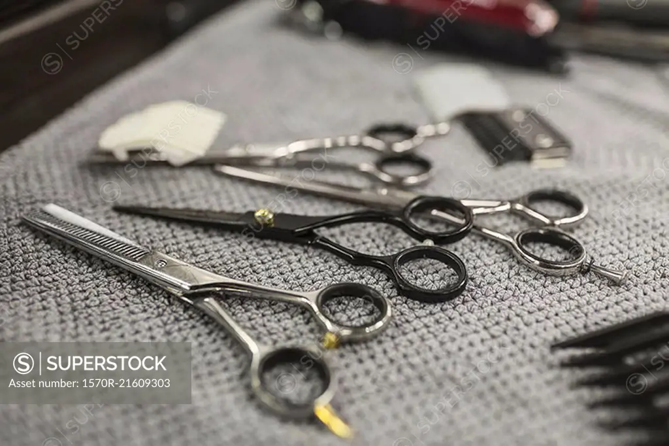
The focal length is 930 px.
Find the depth of the scissor blade seen at (119, 250).
a) 0.36 m
b) 0.08 m
c) 0.13 m
d) 0.21 m
a)
Next, the distance between the scissor blade seen at (119, 250) and the scissor handle seen at (283, 394).
a) 0.03 m
b) 0.04 m
c) 0.09 m
d) 0.06 m
c)
Depth to the scissors seen at (478, 209), please.
a) 0.39 m
b) 0.22 m
c) 0.70 m
a)
Which one is deeper in the image, the point at (449, 10) or the scissor handle seen at (283, 394)?
a) the scissor handle seen at (283, 394)
b) the point at (449, 10)
b)
Depth reading at the black-handled scissors seen at (357, 257)?
a) 0.36 m
b) 0.23 m
a)
From the viewpoint of this shot, is the point at (145, 222) under 0.2 m away?
a) No
b) Yes
a)
Can you measure the black-handled scissors seen at (357, 257) to the point at (449, 10)?
a) 0.06 m
b) 0.22 m
c) 0.43 m
d) 0.11 m
b)
Range to the point at (141, 176)?
a) 0.42 m
b) 0.25 m
a)
